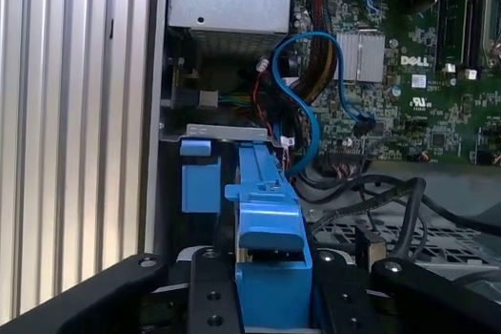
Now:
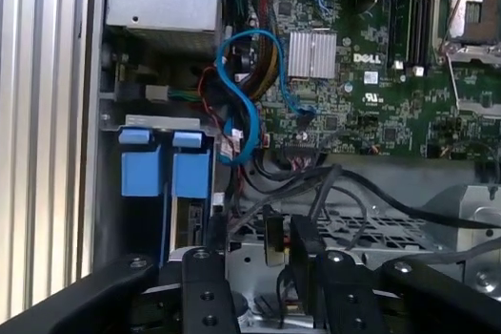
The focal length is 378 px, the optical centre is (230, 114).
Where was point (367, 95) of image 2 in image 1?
[414, 100]
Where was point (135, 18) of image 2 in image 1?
[201, 19]
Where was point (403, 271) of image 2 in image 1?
on the gripper
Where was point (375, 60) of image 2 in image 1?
[423, 63]
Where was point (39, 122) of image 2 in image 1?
[68, 128]
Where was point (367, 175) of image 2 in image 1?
hidden
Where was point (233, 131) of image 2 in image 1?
[282, 138]
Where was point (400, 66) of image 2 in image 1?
[452, 69]
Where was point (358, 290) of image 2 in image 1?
on the gripper
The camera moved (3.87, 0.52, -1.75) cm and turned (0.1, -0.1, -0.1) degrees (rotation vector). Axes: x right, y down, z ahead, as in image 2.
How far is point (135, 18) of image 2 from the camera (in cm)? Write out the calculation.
Match in image 1: (201, 19)
Lens distortion: small
With the camera's turn undone = (201, 19) rotated by (-0.1, 0.1, 0.1) degrees = (202, 20)
Shift in x = 202 - 135 = 67 px
Pixels from centre = 202 - 230 = -28 px
Depth = (focal length * move right - pixels from centre * move ahead) / shift = (378 * 3.87 - (-28) * (-1.75)) / 67 = (1462.86 - 49) / 67 = 1413.86 / 67 = 21.1 cm
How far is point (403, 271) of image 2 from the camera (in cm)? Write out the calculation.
Match in image 1: it moves with the camera, so can't triangulate
Depth: about 10.8 cm
